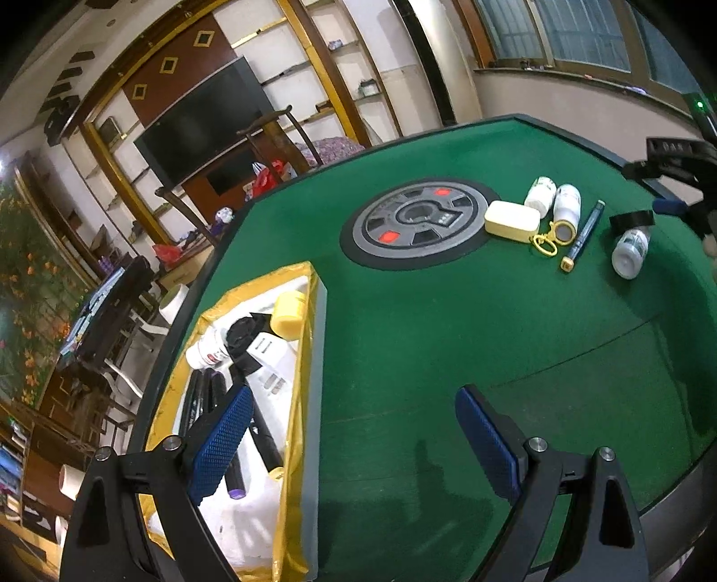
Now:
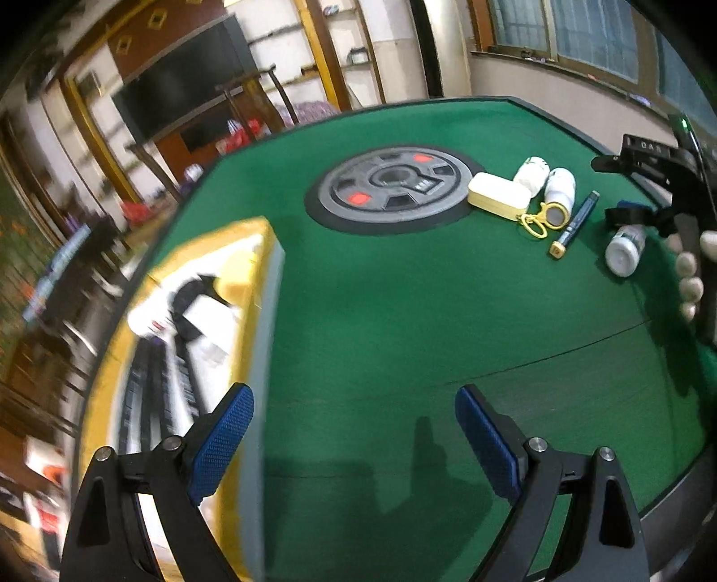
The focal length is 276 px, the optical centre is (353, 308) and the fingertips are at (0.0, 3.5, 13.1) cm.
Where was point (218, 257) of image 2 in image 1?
[267, 297]
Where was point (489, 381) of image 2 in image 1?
[508, 388]
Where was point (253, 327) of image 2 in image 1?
[309, 357]
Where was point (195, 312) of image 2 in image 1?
[254, 346]
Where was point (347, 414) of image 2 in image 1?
[392, 425]
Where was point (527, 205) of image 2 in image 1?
[538, 226]
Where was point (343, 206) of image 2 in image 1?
[375, 244]
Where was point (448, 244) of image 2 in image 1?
[470, 271]
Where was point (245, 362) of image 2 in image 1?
[303, 387]
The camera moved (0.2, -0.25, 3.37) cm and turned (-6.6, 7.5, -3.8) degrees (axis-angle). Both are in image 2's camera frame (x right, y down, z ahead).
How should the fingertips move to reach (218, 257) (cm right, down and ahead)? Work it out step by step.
Same point in image 1: (267, 297)
Lens distortion: too large to triangulate
Depth ≈ 24.4 cm
Right of the camera ≈ -13.3 cm
Down from the camera ≈ -5.1 cm
From the fingertips = (right, down, depth) - fingertips = (-13.3, -5.1, 24.4) - (0.0, 3.5, 13.1) = (-13.3, -8.6, 11.3) cm
Between the fingers? no
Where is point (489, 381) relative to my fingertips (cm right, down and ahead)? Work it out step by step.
Same point in image 1: (508, 388)
Lens distortion: too large to triangulate
Depth ≈ 14.9 cm
Right of the camera ≈ 8.3 cm
Down from the camera ≈ 4.4 cm
From the fingertips = (right, down, depth) - fingertips = (8.3, 4.4, 14.9) - (0.0, 3.5, 13.1) = (8.3, 0.9, 1.8) cm
Between the fingers? no
